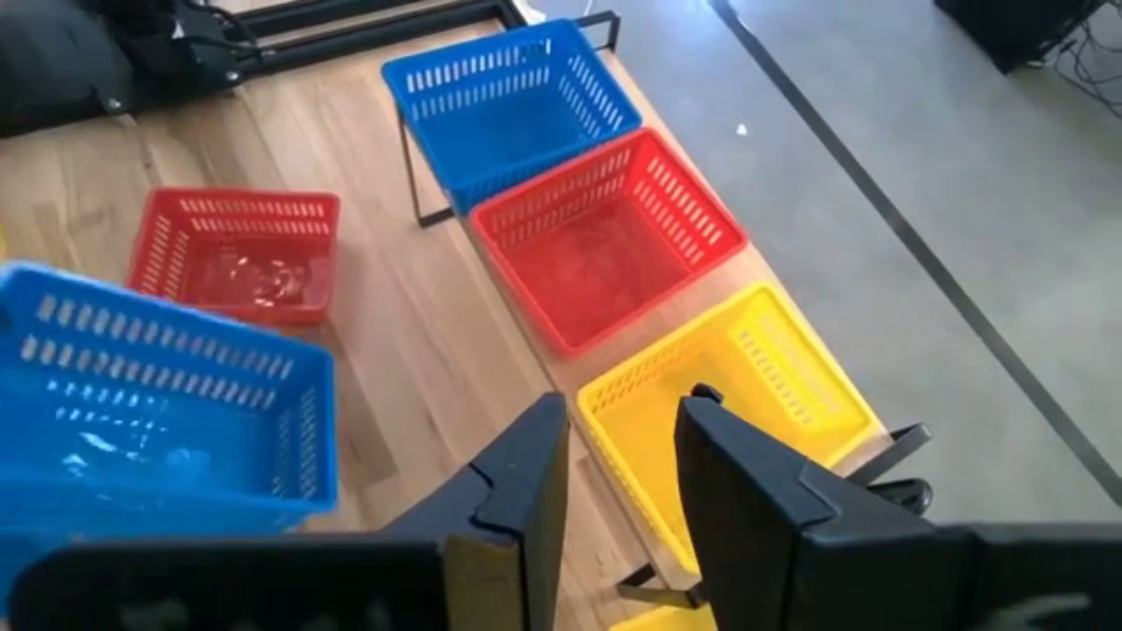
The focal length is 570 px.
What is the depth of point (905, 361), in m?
1.616
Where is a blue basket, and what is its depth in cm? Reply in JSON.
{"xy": [512, 99], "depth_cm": 46.4}
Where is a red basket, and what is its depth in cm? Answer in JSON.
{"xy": [614, 228], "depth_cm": 42.9}
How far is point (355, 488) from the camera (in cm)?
46.0
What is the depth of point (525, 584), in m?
0.059
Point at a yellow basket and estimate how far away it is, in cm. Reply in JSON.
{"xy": [745, 349], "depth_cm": 39.9}
